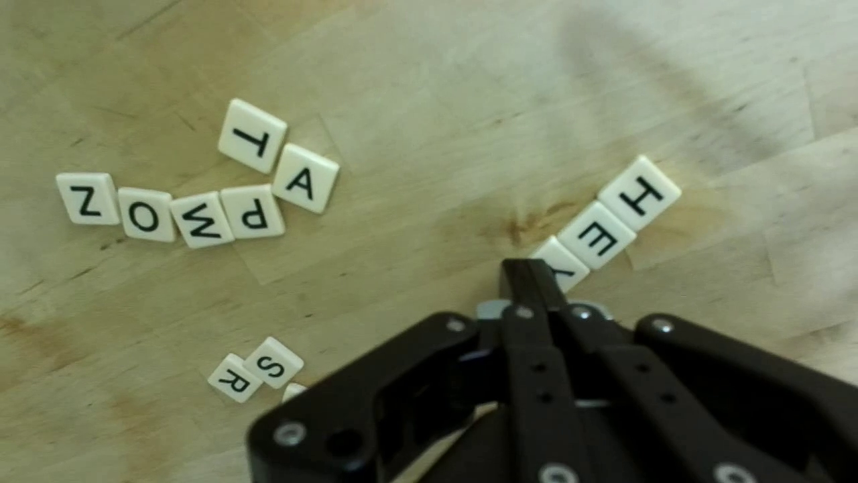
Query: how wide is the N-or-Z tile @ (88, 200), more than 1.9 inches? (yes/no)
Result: no
